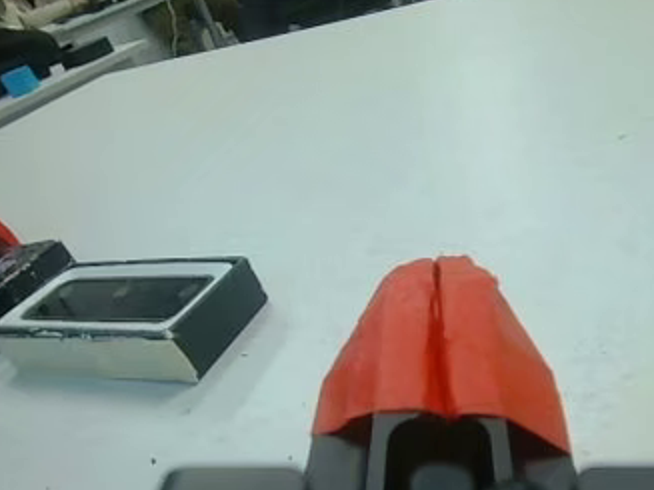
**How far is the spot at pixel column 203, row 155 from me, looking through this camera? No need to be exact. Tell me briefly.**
18 inches, roughly.

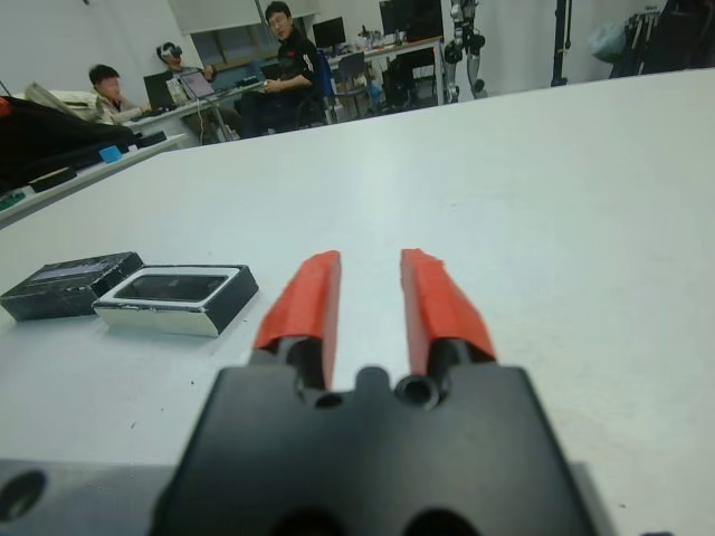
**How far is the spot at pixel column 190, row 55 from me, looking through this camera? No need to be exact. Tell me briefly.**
141 inches, roughly.

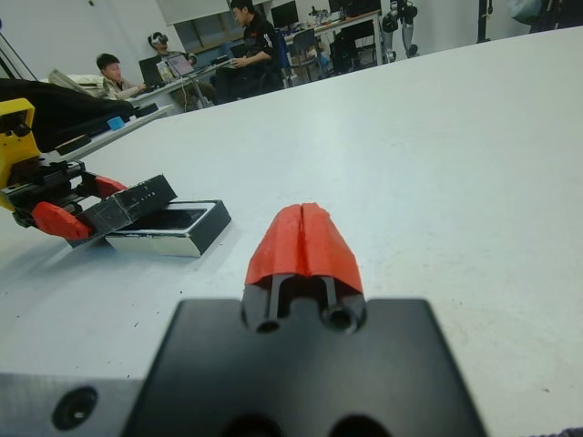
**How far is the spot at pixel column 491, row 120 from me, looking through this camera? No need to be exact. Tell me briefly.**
10 inches, roughly.

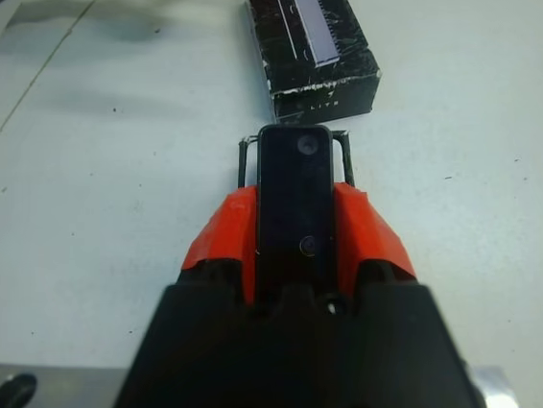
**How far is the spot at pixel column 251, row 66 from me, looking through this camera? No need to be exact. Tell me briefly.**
7 inches, roughly.

